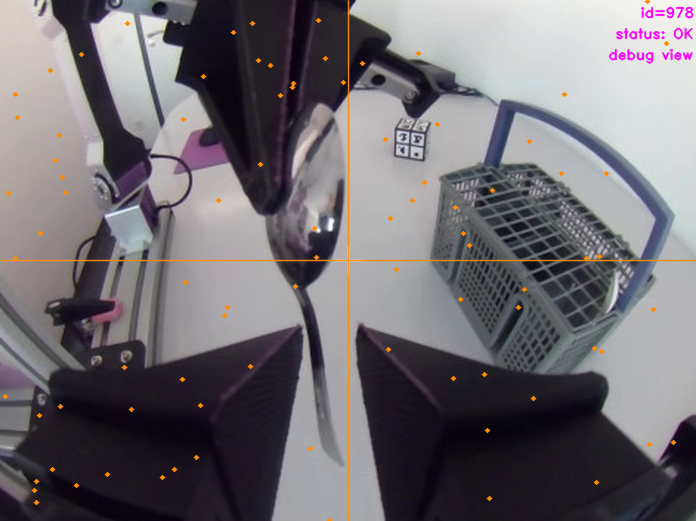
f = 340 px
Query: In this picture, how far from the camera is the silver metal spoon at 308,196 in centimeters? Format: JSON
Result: {"value_cm": 8}
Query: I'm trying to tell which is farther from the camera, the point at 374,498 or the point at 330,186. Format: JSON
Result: {"value": "point at 374,498"}
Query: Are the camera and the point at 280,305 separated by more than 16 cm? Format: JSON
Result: {"value": true}
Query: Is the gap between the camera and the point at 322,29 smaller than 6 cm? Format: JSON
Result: {"value": false}
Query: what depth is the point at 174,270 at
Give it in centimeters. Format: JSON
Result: {"value_cm": 42}
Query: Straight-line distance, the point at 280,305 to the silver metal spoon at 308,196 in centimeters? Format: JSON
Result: {"value_cm": 32}
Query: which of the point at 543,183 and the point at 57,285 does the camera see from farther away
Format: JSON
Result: {"value": "point at 57,285"}
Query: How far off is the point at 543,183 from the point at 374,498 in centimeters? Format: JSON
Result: {"value_cm": 37}
